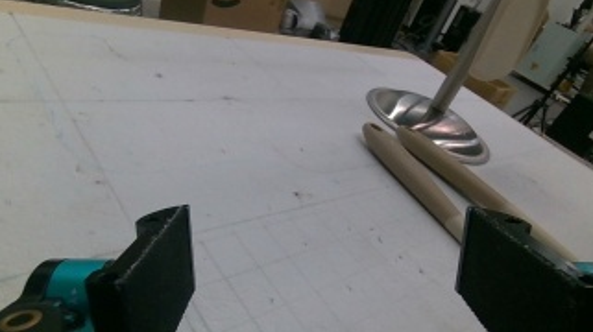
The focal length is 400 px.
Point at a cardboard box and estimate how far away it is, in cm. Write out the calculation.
Position in the image: (218, 15)
Opposite edges: (161, 12), (283, 12)
Size in the image = 283 - 161 = 122 px
Physical size ≈ 57.6 cm
Distance = focal length * physical size / size in the image = 400 * 57.6 / 122 = 188.9 cm
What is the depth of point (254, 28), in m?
1.93
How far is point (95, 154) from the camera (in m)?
0.23
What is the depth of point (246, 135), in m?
0.30
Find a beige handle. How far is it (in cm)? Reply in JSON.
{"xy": [392, 154], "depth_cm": 32.9}
